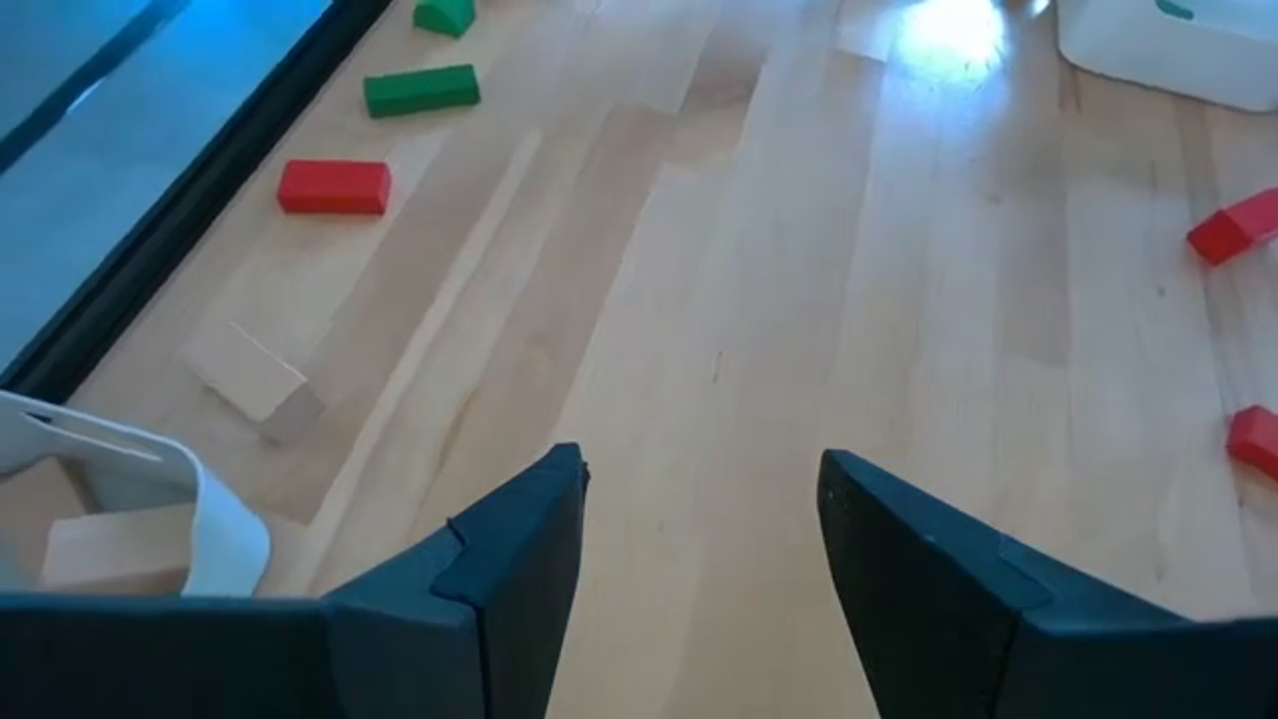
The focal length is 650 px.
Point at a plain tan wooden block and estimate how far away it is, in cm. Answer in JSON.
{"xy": [254, 374], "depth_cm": 31.4}
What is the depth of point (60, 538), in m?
0.26
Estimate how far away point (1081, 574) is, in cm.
6.5
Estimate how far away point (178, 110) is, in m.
1.58
